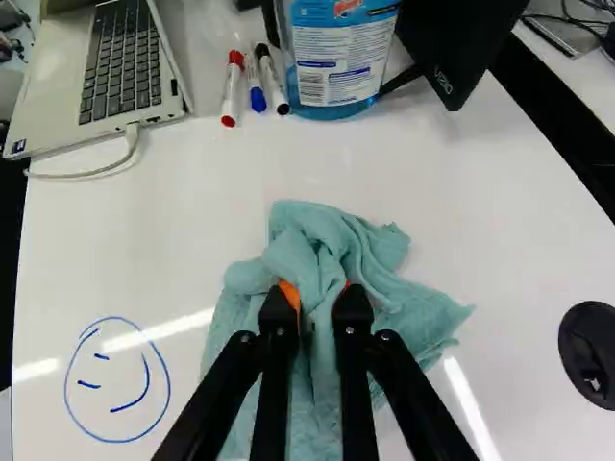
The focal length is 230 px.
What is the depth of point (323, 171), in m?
0.26
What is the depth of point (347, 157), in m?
0.26
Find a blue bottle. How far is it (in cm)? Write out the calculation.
Location: (336, 58)
Endpoints: (283, 60), (387, 60)
Size in the image = 387 - 283 = 104 px
Physical size: about 10.4 cm
Distance = focal length * physical size / size in the image = 230 * 10.4 / 104 = 23.0 cm
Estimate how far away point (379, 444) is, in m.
0.17
